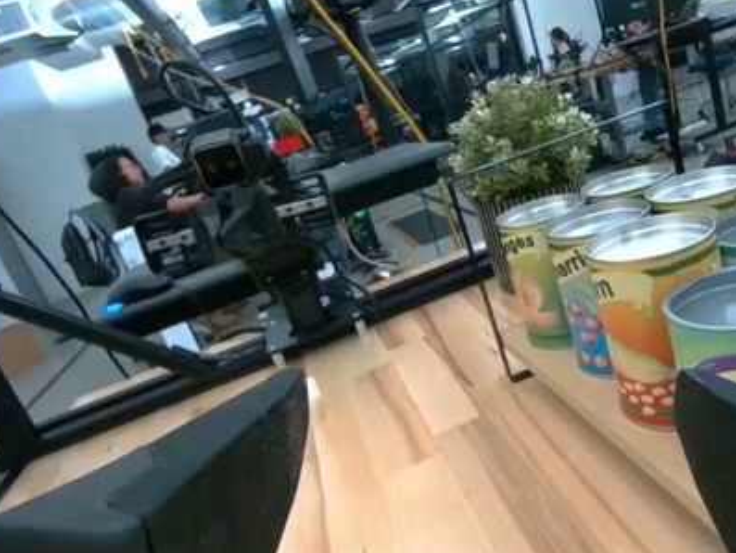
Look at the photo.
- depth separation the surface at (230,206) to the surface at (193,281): 0.56 m
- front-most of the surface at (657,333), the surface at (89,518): The surface at (89,518)
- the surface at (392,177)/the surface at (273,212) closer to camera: The surface at (273,212)
